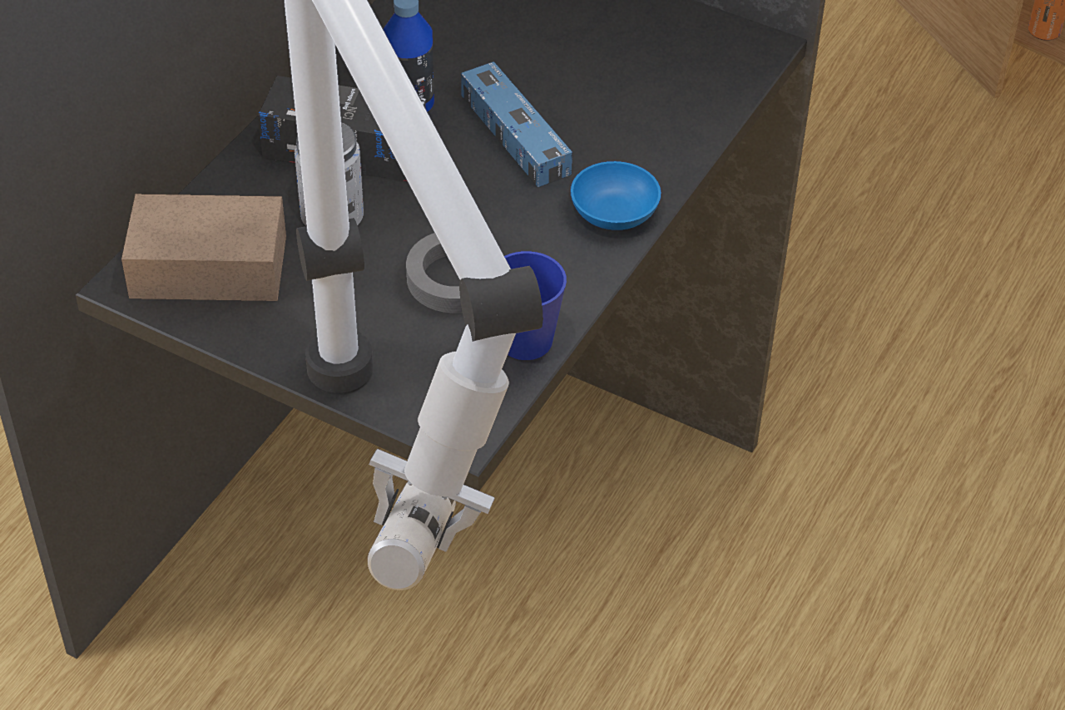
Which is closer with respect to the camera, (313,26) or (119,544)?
(313,26)

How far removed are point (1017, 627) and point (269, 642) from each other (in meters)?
1.146

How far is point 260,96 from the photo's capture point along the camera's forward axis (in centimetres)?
283.8

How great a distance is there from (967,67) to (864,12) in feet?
0.861

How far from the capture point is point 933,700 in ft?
9.707

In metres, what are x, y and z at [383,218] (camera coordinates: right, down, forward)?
(-0.181, -0.166, 2.406)

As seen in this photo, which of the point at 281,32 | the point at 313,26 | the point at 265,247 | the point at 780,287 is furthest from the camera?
the point at 780,287

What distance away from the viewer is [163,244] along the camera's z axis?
227.6cm

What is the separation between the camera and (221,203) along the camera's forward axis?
232.3 cm

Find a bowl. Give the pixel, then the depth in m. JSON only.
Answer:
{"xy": [615, 194], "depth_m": 2.434}

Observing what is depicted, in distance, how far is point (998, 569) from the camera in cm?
312.4

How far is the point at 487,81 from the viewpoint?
8.277 feet

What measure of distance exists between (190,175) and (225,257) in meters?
0.517

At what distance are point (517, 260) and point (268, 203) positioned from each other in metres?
0.315

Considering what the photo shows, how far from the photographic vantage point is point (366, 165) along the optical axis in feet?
8.025

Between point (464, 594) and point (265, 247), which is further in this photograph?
point (464, 594)

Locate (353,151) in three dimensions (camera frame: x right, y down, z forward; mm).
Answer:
(-209, -237, 2310)

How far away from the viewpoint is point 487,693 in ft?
9.694
